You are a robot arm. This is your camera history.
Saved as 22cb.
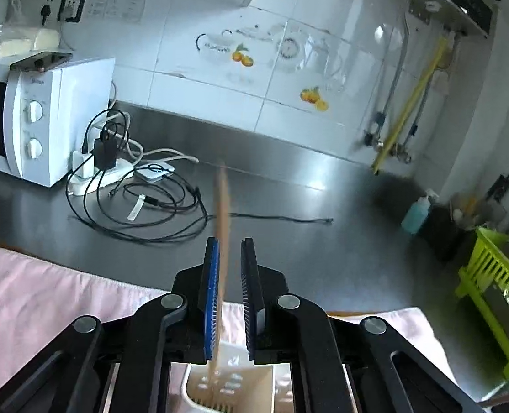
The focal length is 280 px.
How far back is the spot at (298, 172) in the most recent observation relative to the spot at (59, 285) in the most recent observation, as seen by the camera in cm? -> 58.7 cm.
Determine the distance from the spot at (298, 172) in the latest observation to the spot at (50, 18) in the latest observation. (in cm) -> 93.7 cm.
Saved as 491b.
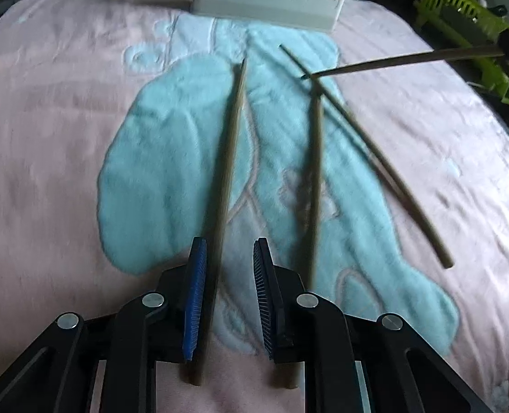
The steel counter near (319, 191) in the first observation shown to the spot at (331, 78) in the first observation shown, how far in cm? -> 36.6 cm.
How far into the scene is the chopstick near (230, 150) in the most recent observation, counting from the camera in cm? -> 17.0 cm.
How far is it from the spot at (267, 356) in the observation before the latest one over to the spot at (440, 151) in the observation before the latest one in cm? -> 104.5 cm.
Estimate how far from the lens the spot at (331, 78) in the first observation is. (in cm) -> 76.3 cm.
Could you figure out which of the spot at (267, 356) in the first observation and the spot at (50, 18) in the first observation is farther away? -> The spot at (50, 18) in the first observation.
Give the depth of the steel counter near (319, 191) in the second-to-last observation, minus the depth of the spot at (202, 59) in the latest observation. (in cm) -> 70.6 cm.
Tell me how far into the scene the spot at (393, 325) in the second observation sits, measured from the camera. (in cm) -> 6.9 cm.
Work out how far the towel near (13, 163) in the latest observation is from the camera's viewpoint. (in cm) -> 12.9 cm.
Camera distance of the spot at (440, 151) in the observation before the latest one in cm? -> 84.4 cm.
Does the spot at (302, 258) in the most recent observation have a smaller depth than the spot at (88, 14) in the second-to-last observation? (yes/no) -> Yes.
